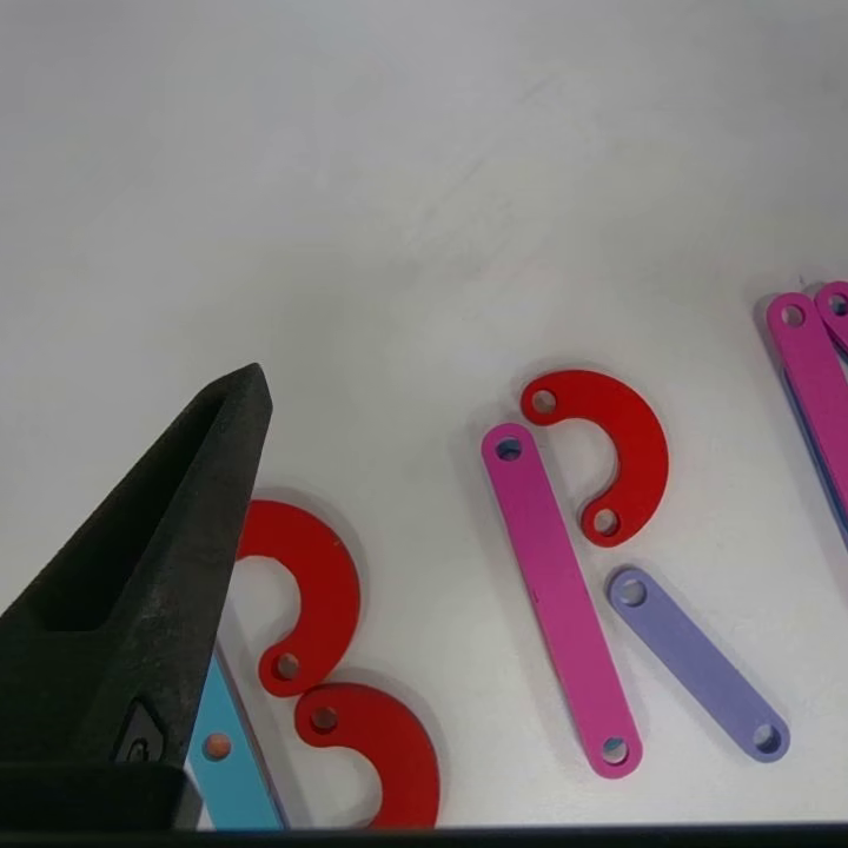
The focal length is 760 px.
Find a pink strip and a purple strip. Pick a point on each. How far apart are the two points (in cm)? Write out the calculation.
Pink strip: at (558, 600), depth ~ 27.1 cm
Purple strip: at (702, 664), depth ~ 27.7 cm
Difference across the image ~ 5.9 cm
Depth difference = 27.7 - 27.1 = 0.6 cm
Distance = sqrt(difference across the image**2 + depth difference**2) = sqrt(5.9**2 + 0.6**2) = 5.9 cm
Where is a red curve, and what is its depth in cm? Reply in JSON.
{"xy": [644, 452], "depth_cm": 28.7}
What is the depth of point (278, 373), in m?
0.289
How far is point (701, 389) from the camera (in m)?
0.298
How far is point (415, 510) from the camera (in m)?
0.283
